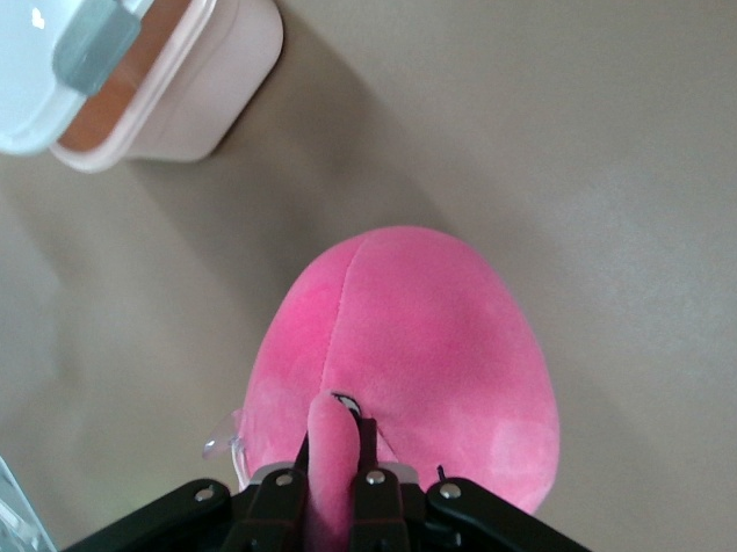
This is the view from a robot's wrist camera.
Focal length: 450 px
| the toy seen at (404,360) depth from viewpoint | 168 millimeters |
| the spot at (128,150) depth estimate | 380 millimeters |
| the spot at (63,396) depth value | 645 millimeters |
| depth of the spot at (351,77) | 439 millimeters |
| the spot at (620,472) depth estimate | 378 millimeters |
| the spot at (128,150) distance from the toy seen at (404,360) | 334 millimeters |
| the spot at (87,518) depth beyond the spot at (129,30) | 387 millimeters |
